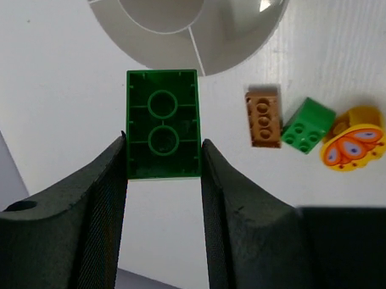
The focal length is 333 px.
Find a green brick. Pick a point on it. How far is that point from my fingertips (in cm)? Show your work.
Where the fingertips would meet: at (165, 145), depth ≈ 14.9 cm
Green brick: at (162, 122), depth ≈ 14.5 cm
Forward = object depth - fingertip depth = 14.5 - 14.9 = -0.4 cm
Right of the fingertips ≈ -0.1 cm
Down from the fingertips ≈ -1.0 cm
Distance = sqrt(forward^2 + right^2 + down^2) = sqrt((-0.4)^2 + (-0.1)^2 + (-1.0)^2) = 1.1 cm
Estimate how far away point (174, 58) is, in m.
0.266
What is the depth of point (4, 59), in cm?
46.2
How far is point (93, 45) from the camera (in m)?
0.390
